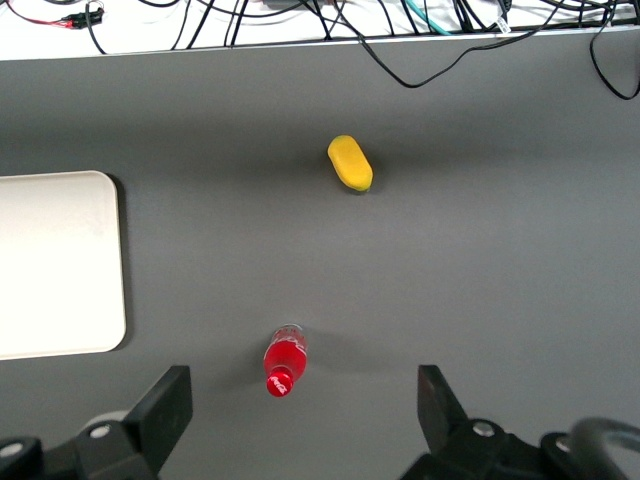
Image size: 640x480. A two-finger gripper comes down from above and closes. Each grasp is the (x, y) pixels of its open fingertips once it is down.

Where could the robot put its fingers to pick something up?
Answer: [[330, 176], [367, 156]]

